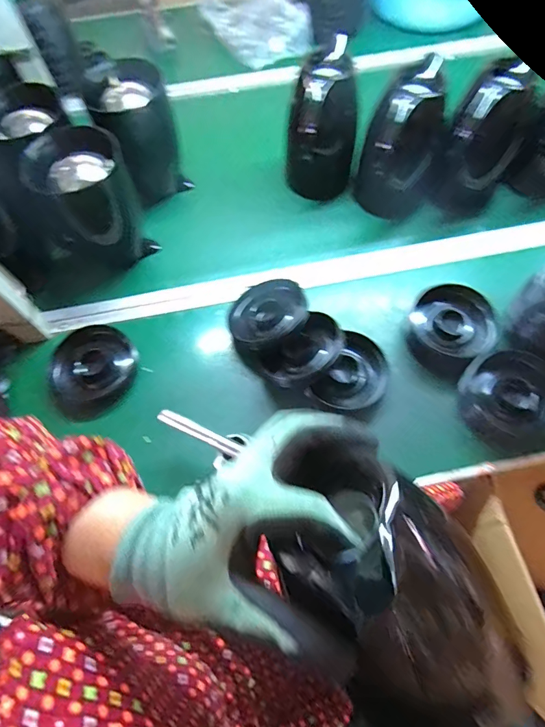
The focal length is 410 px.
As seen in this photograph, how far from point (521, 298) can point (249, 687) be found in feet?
1.882

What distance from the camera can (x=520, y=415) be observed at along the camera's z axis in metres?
0.547

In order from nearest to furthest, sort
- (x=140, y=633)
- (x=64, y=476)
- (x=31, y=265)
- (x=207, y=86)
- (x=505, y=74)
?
(x=64, y=476), (x=140, y=633), (x=505, y=74), (x=31, y=265), (x=207, y=86)

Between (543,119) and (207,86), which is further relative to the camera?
(207,86)

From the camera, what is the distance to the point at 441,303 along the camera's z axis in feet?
1.986

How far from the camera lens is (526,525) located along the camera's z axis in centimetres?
104.3

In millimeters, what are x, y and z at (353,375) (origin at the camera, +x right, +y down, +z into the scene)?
(117, 17, 585)

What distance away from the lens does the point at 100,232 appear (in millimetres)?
695

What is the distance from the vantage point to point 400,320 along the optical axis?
25.29 inches

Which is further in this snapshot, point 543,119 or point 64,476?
point 543,119

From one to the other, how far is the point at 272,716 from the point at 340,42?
0.848 meters

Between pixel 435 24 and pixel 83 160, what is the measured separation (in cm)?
90.9

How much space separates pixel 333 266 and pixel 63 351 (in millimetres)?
449

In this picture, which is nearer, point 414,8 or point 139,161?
point 139,161

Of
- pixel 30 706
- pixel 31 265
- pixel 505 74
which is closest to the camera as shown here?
pixel 30 706

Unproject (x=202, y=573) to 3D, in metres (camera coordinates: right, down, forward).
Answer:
(-0.036, 0.109, 0.212)

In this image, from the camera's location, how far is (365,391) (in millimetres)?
581

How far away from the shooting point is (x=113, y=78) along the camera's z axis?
64.0cm

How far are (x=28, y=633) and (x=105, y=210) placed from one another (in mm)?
620

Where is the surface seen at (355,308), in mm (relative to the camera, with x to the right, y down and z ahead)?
(132, -88, 651)

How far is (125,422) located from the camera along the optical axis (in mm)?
576

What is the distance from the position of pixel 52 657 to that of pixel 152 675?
82 mm

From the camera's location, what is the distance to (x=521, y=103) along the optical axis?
1.961 feet
